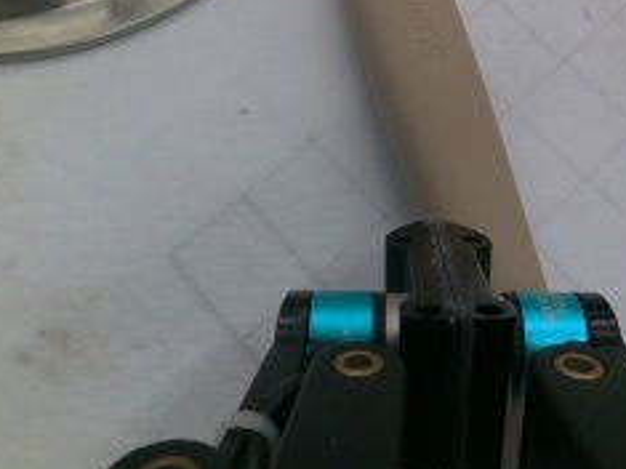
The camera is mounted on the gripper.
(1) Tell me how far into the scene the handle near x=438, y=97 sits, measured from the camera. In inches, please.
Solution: 3.9
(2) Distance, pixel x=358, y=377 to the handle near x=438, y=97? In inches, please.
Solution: 2.1
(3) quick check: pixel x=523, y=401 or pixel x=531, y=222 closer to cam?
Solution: pixel x=523, y=401
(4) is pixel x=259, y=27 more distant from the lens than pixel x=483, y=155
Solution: yep
